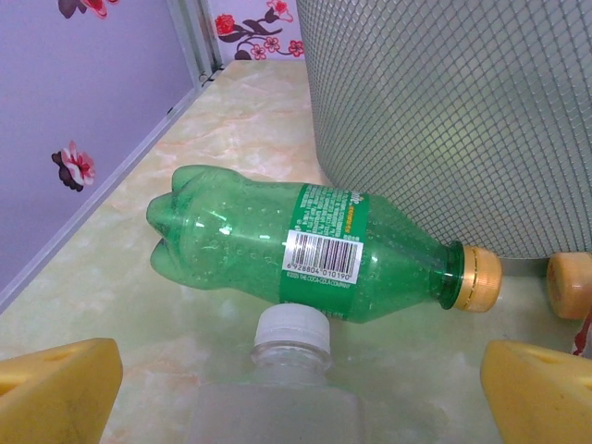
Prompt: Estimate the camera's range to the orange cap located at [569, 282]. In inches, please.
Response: 6.1

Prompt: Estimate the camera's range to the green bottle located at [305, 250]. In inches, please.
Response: 5.9

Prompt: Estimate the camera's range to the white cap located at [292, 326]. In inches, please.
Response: 5.6

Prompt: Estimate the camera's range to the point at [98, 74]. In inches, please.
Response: 13.2

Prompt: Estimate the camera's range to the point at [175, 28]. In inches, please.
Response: 16.6

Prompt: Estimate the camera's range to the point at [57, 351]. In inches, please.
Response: 3.1

